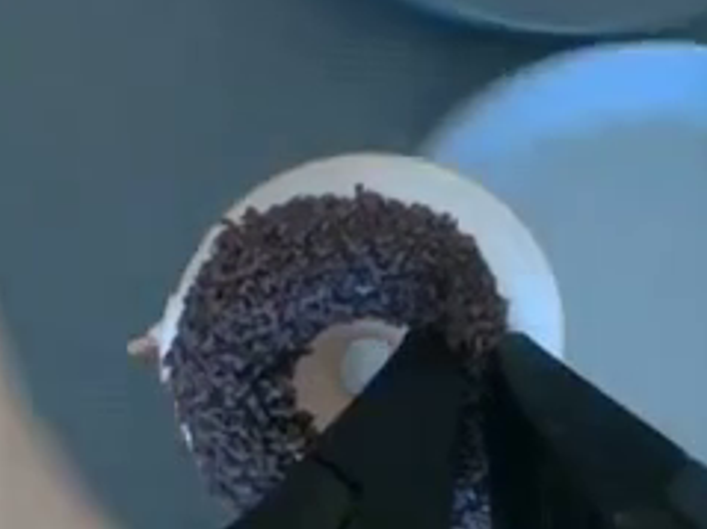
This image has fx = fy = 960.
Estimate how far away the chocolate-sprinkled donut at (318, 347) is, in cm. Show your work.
Physical span ≈ 3.9 cm
Edge pixels: (176, 401), (464, 230)
Span in pixels = √((464 - 176)² + (401 - 230)²) = 335 px
Depth = focal length · physical span / span in pixels = 960 · 3.9 / 335 = 11.2 cm
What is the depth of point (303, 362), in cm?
11.0
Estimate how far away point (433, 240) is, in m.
0.11
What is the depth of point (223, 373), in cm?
11.1
